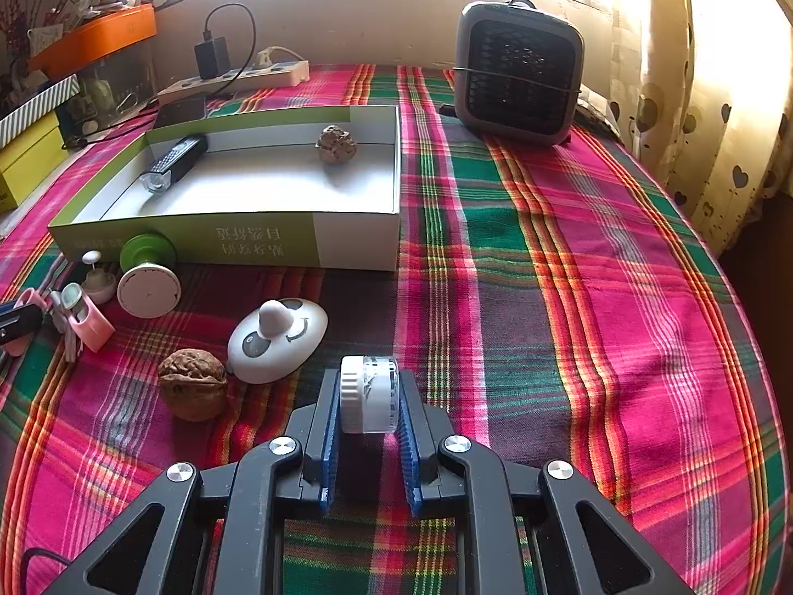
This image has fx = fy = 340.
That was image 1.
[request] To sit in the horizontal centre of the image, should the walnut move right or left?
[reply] right
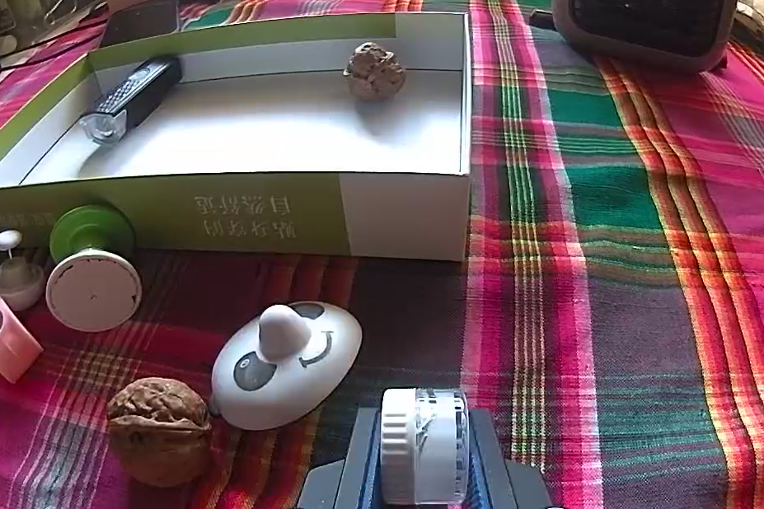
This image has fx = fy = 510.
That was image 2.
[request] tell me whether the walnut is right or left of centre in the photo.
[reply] left
